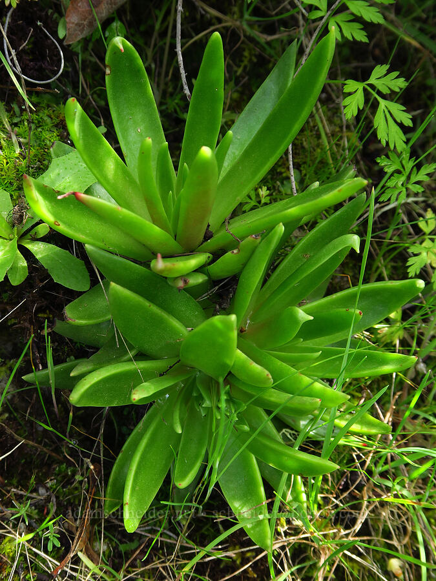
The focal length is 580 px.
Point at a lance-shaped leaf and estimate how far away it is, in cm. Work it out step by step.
Pixel: (270, 132)
Edges: (210, 227), (332, 33)
Size in pixels = sqrt((332 - 210)**2 + (227 - 33)**2) = 229 px
True size ~ 11.1 cm
Distance from the camera = focal length * true size / size in pixels = 580 * 11.1 / 229 = 28.1 cm
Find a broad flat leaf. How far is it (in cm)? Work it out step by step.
Pixel: (80, 221)
Edges: (24, 190), (148, 258)
Size in pixels = sqrt((148 - 24)**2 + (258 - 190)**2) = 141 px
True size ~ 6.5 cm
Distance from the camera = focal length * true size / size in pixels = 580 * 6.5 / 141 = 26.7 cm
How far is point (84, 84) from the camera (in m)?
0.35
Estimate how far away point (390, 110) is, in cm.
32.2
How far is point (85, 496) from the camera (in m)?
0.31
